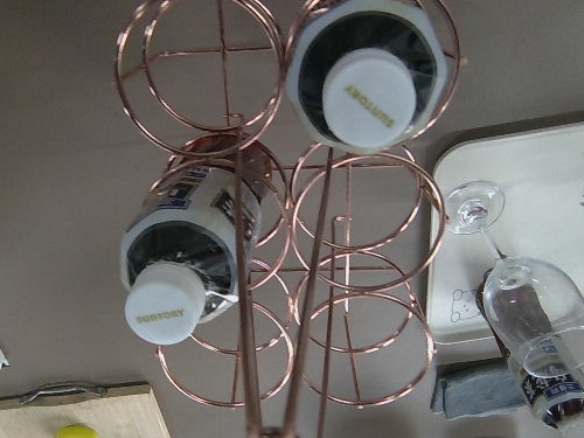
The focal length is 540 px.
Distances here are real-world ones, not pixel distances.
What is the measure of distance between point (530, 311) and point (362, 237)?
17.6cm

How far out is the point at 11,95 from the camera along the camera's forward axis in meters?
0.461

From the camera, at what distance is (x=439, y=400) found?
764 millimetres

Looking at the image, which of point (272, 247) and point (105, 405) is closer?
point (272, 247)

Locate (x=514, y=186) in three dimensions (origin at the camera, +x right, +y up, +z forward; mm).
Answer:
(224, 33, 562)

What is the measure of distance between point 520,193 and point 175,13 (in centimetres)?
37.8

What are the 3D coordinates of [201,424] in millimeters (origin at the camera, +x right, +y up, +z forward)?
(-128, -292, 758)

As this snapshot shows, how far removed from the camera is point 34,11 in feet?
1.389

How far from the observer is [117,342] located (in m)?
0.648

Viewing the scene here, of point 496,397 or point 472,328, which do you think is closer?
point 472,328

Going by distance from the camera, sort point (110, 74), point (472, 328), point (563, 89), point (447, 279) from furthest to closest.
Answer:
point (472, 328), point (447, 279), point (563, 89), point (110, 74)

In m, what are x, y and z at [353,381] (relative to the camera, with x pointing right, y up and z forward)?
(0.083, -0.219, 0.733)

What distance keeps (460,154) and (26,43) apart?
40.0 cm

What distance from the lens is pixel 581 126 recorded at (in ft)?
1.733

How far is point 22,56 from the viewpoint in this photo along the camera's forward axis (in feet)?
1.455

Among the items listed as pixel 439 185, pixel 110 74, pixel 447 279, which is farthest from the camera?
pixel 447 279

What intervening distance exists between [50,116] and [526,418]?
2.488 ft

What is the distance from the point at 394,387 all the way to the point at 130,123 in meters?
0.498

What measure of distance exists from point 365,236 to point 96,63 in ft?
1.034

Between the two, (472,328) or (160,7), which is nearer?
(160,7)

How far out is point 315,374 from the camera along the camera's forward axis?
0.715m

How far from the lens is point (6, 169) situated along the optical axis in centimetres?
50.2

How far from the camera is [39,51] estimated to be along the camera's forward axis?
1.451 feet
